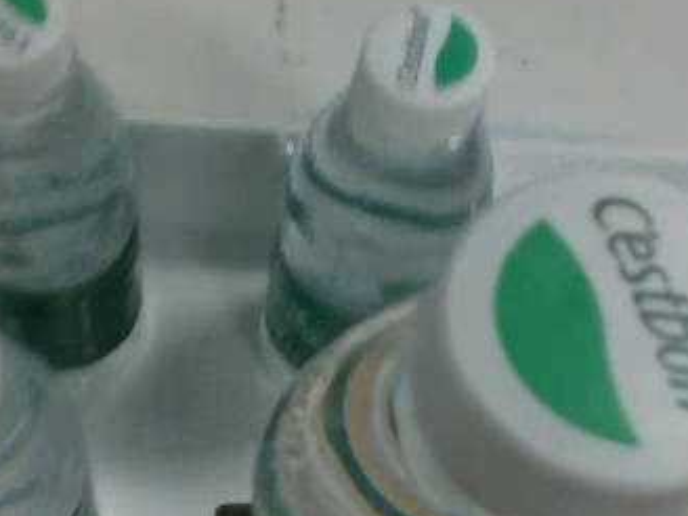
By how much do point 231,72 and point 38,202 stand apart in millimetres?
184

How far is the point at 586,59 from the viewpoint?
531 mm

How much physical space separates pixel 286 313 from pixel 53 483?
0.107 metres

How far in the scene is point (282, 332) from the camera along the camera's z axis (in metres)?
0.411

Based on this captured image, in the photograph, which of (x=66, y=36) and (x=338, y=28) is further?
(x=338, y=28)

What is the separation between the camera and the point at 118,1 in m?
0.524

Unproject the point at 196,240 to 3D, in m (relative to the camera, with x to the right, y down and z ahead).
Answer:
(-0.056, -0.007, 0.480)

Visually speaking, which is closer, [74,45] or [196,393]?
[74,45]

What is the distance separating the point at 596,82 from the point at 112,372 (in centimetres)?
22.8

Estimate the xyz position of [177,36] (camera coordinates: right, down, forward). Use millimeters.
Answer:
(-68, -90, 519)

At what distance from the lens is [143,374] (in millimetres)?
453

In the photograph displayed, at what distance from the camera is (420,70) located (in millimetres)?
300

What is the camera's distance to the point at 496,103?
51.7 centimetres

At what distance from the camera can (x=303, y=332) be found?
390 millimetres

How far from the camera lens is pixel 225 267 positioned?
18.76 inches

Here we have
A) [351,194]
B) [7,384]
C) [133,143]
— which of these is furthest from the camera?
[133,143]
